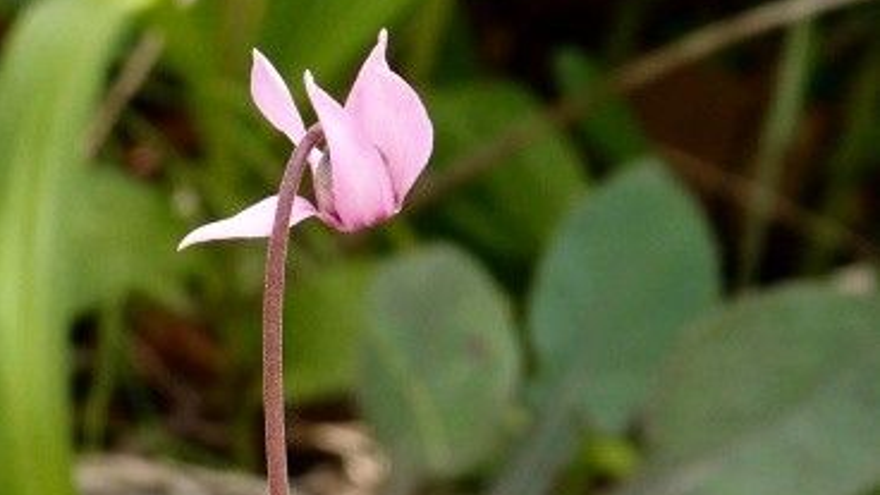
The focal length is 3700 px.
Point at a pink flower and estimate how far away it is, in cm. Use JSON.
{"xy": [350, 156], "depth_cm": 34.3}
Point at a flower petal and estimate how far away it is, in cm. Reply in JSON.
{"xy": [390, 118], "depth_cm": 34.4}
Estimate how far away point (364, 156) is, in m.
0.344
